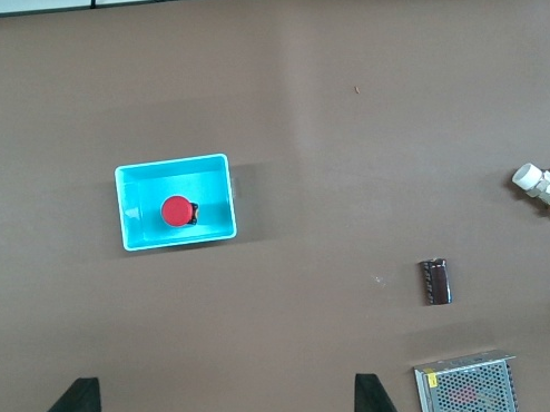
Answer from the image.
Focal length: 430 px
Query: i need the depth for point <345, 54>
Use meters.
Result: 0.639
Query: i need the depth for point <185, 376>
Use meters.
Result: 0.595
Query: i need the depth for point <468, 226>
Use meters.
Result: 0.631
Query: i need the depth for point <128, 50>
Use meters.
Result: 0.624
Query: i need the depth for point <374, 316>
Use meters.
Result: 0.615
